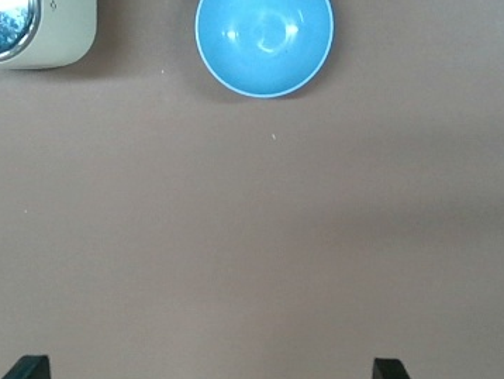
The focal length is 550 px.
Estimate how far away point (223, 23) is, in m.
0.564
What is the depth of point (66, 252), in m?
0.638
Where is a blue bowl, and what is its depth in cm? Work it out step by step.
Location: (263, 10)
Edge pixels: (196, 26), (332, 26)
Size in the image = 332 - 196 = 136 px
True size ≈ 13.7 cm
Distance from the camera = focal length × true size / size in the image = 550 × 13.7 / 136 = 55.4 cm
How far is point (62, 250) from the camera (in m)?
0.637
